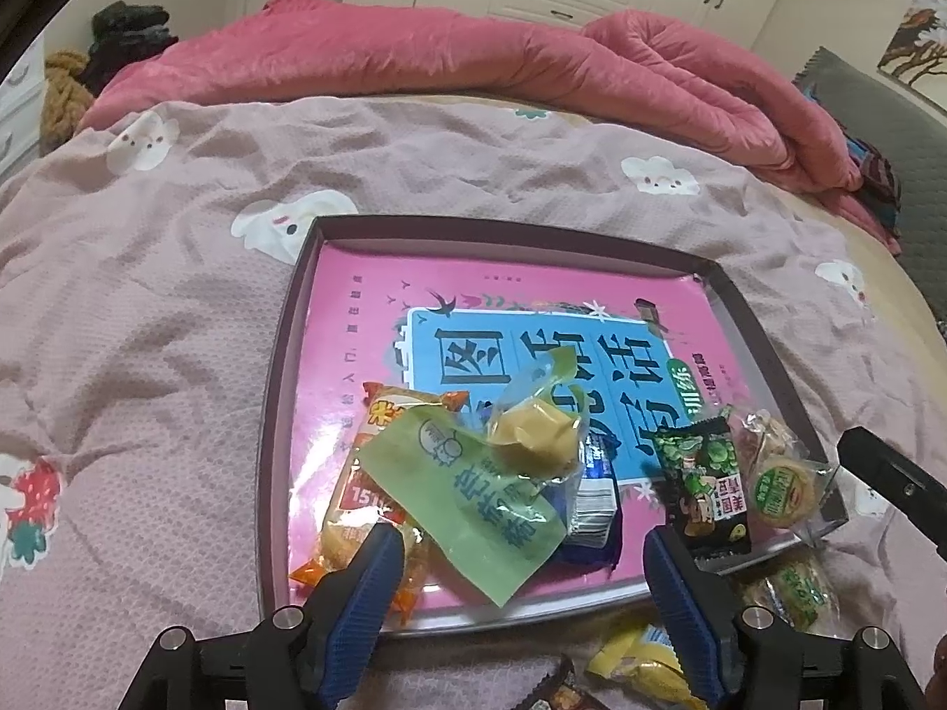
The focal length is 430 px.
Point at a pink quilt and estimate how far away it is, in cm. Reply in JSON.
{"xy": [647, 70], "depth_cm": 54.5}
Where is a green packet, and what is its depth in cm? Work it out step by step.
Location: (492, 521)
Edge pixels: (391, 422), (538, 569)
Apparent span = sqrt((538 - 391)^2 + (569 - 422)^2) = 208 px
Physical span: about 7.8 cm
Distance = focal length * physical span / apparent span = 430 * 7.8 / 208 = 16.1 cm
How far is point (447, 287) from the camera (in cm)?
25.0
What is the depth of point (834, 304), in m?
0.367
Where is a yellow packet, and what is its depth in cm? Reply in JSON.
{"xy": [639, 657], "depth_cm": 15.6}
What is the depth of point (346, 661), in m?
0.072
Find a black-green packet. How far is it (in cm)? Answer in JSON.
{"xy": [705, 499], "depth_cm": 19.0}
